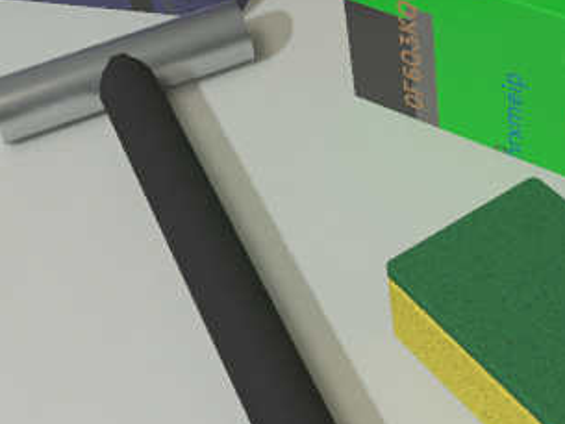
Given pixel (167, 230) and pixel (284, 49), return the one closer to the camera.
Answer: Pixel (167, 230).
Distance from pixel (84, 243) to pixel (293, 411) in cm?
Answer: 13.9 centimetres.
Pixel (501, 356) or pixel (84, 243): which one is farther away from the camera?
Answer: Pixel (84, 243).
How far is pixel (421, 380) from where the picture was taken in cm?
Answer: 45.5 centimetres.
Pixel (293, 411) is how far from the camera in cm?
Answer: 42.1 centimetres.
I want to know how far pixel (97, 415) is from the camera. [cm]
Answer: 46.3 centimetres.
Can you measure pixel (284, 49) to pixel (501, 356) in cm?
Answer: 22.4 centimetres.
